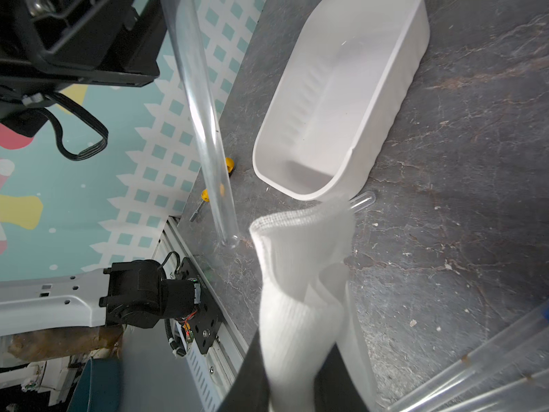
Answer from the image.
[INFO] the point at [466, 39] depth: 21.5 centimetres
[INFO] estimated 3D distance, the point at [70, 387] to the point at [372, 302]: 140.7 centimetres
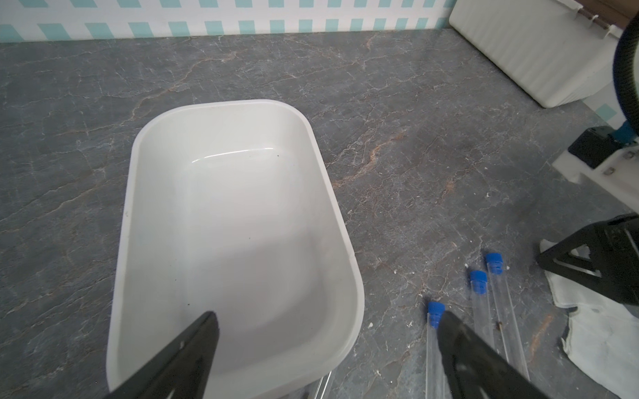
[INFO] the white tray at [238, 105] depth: 24.2 centimetres
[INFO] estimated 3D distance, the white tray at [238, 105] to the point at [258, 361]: 22.6 centimetres
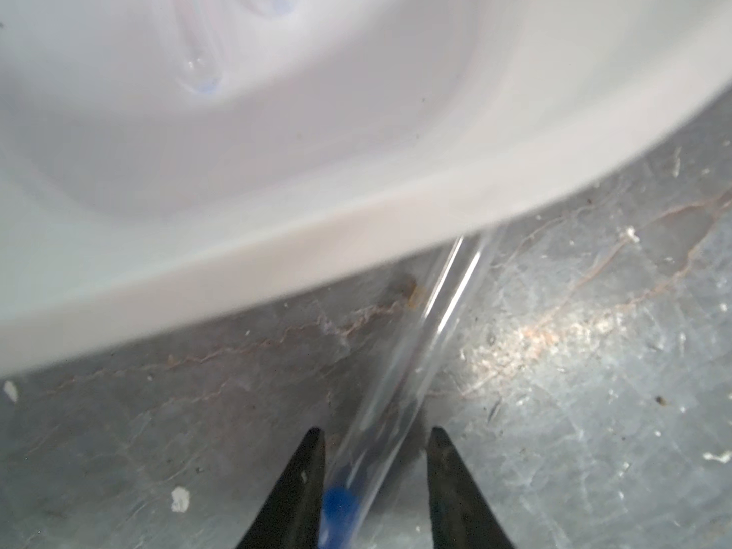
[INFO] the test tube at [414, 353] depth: 9.9 centimetres
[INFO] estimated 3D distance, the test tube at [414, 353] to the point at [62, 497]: 11.7 centimetres
